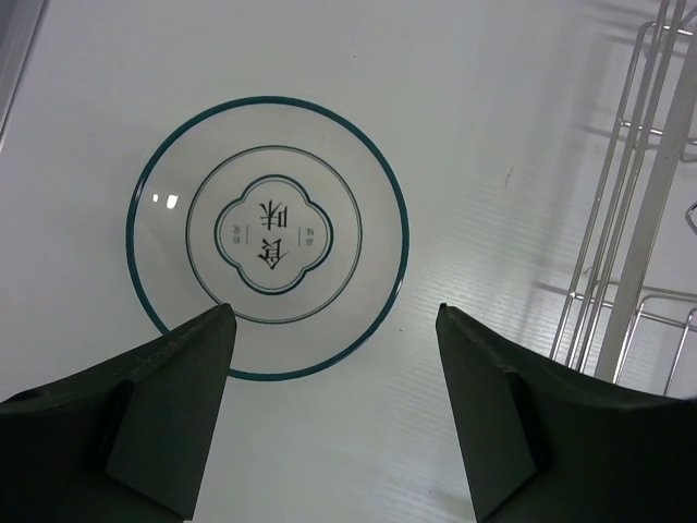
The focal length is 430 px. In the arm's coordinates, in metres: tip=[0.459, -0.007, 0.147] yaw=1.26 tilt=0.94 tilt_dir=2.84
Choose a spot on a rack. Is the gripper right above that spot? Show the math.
Rack: pixel (673, 19)
Going straight down, the gripper lands at: (344, 304)
Gap right in the image ≈ 0.222 m
Gap up in the image ≈ 0.187 m
Image right, in the arm's axes = (cos(yaw), sin(yaw)) = (cos(1.26), sin(1.26)) = (0.306, 0.952)
Image up, in the arm's axes = (-sin(yaw), cos(yaw)) = (-0.952, 0.306)
Move = gap right × image right + gap up × image up = 0.222 × (0.306, 0.952) + 0.187 × (-0.952, 0.306) = (-0.110, 0.269) m
Target = tip + move = (0.459, -0.007) + (-0.110, 0.269) = (0.349, 0.262) m
Length of the move = √((-0.110)² + 0.269²) = 0.291 m
Lined up (within 0.02 m)? 0.291 ≥ 0.02, so no
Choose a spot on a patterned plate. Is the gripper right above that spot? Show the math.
Patterned plate: pixel (267, 211)
Going straight down, the gripper lands at: (344, 304)
Gap right in the image ≈ -0.051 m
Gap up in the image ≈ 0.063 m
Image right, in the arm's axes = (cos(yaw), sin(yaw)) = (cos(1.26), sin(1.26)) = (0.306, 0.952)
Image up, in the arm's axes = (-sin(yaw), cos(yaw)) = (-0.952, 0.306)
Move = gap right × image right + gap up × image up = -0.051 × (0.306, 0.952) + 0.063 × (-0.952, 0.306) = (-0.076, -0.029) m
Target = tip + move = (0.459, -0.007) + (-0.076, -0.029) = (0.383, -0.036) m
Length of the move = √((-0.076)² + (-0.029)²) = 0.081 m
Lined up (within 0.02 m)? 0.081 ≥ 0.02, so no
